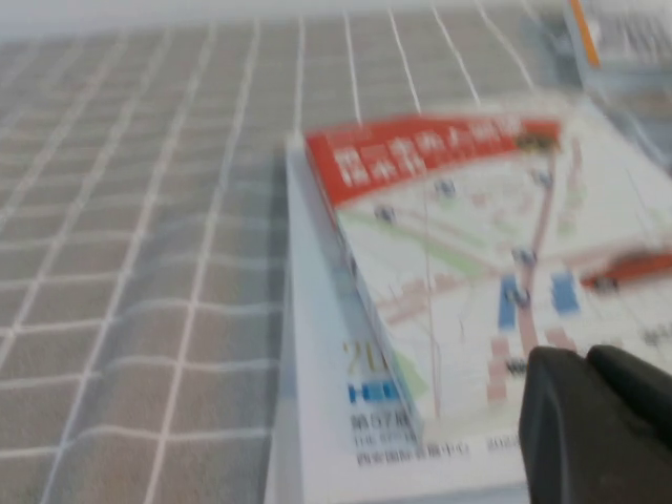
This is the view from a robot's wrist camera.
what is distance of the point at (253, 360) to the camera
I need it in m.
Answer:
0.301
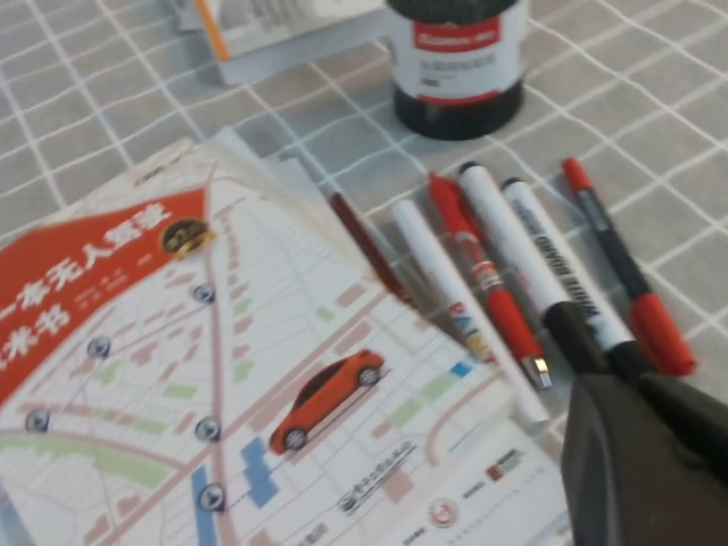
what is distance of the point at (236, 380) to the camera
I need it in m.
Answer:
0.289
